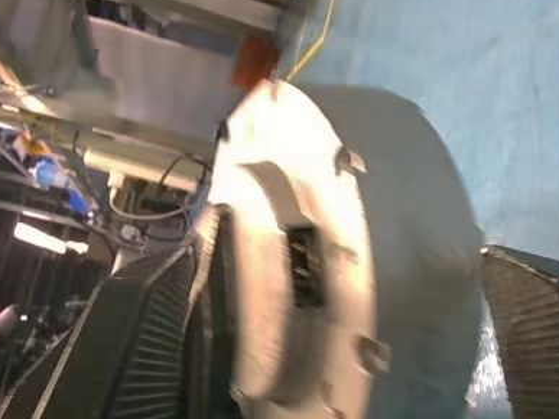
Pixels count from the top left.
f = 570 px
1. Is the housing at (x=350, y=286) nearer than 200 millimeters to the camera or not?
Yes
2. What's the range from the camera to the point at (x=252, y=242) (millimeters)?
Approximately 110 millimeters.
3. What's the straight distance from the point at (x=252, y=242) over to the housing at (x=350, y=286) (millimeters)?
Roughly 25 millimeters in a straight line.
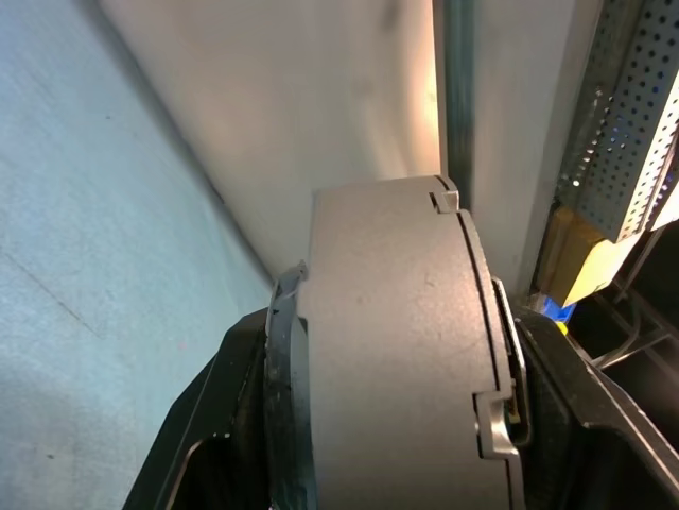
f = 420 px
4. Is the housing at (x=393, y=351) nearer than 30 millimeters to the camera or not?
No
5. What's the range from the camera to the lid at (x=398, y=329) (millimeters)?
Approximately 65 millimeters.
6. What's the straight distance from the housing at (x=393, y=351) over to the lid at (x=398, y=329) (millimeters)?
Roughly 3 millimeters in a straight line.
